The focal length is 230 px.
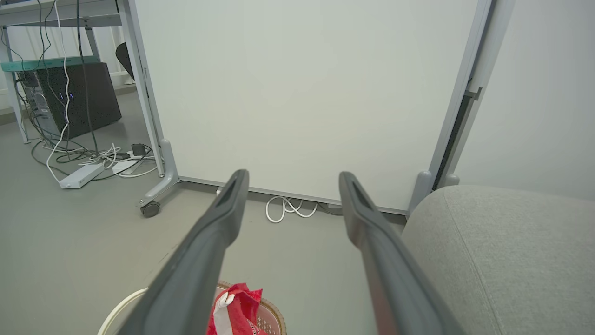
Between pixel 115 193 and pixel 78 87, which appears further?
pixel 78 87

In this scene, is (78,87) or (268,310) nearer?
(268,310)

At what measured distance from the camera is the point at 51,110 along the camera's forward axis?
4.437 feet

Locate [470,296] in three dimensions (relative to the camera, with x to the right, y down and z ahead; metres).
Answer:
(0.210, 0.154, 0.261)

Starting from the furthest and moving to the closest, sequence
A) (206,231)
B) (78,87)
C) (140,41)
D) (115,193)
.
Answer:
1. (78,87)
2. (115,193)
3. (140,41)
4. (206,231)

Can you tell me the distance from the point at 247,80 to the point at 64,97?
1541 mm

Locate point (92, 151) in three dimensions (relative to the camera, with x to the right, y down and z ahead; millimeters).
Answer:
(-1242, -95, 1352)

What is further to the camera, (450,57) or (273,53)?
(273,53)

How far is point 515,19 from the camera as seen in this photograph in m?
0.490

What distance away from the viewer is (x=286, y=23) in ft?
2.021

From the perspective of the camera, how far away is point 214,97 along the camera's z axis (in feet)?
2.510

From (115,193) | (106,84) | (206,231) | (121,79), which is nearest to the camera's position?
(206,231)

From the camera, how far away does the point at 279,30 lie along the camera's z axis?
627 mm

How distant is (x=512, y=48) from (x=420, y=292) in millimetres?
748

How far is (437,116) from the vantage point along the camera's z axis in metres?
0.631

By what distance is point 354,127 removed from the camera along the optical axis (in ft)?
2.296

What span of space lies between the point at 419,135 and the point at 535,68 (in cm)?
30.6

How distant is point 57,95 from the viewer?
137.5cm

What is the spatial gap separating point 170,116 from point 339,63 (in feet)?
2.086

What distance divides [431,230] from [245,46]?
66.8 centimetres

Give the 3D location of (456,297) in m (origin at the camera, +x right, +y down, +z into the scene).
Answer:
(0.202, 0.163, 0.275)

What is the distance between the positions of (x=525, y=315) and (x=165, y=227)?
3.026 feet

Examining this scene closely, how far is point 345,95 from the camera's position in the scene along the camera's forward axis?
0.664 metres
